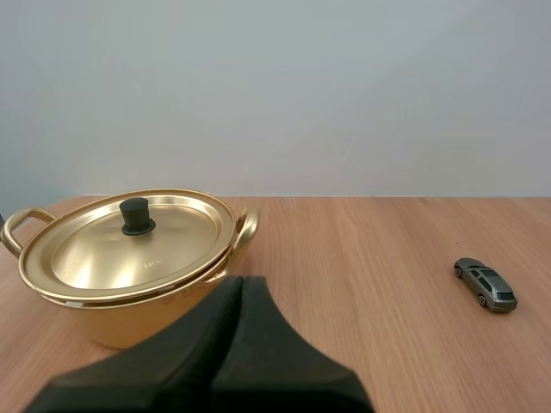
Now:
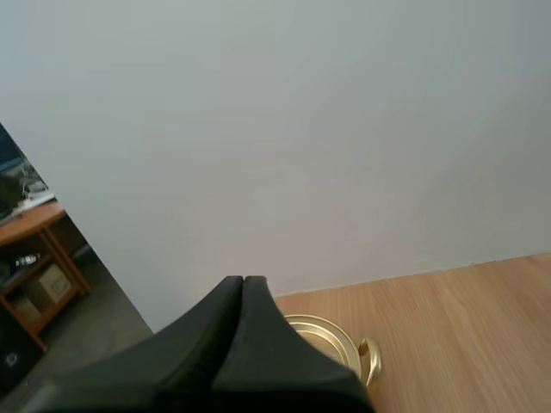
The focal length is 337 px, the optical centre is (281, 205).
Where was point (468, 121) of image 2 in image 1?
[403, 33]
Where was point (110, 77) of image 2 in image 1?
out of view
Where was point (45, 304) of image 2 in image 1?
out of view
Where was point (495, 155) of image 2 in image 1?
[418, 80]
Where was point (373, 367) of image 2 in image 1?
[244, 229]
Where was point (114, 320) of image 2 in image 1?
out of view
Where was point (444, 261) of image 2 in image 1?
[347, 189]
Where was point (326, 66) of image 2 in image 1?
out of view
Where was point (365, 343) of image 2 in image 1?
[245, 213]
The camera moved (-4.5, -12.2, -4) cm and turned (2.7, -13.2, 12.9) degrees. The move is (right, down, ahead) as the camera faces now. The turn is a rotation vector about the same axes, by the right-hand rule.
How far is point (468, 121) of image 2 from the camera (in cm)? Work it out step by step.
Same point in image 1: (403, 33)
Lens distortion: small
Corrected for the turn = (403, 33) rotated by (-2.7, 13.2, -12.9) degrees = (450, 2)
Disparity in y = 2 - 121 = -119 px
Pixels from centre = 2 - 205 = -203 px
Depth = (focal length × move down - pixels from centre × move ahead) / disparity = (337 × (-12.2) - (-203) × (-4)) / (-119) = (-4111.4 - 812) / (-119) = -4923.4 / (-119) = 41.4 cm
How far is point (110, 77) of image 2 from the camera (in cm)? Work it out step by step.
Same point in image 1: out of view, so can't triangulate
Estimated depth ≈ 42.6 cm
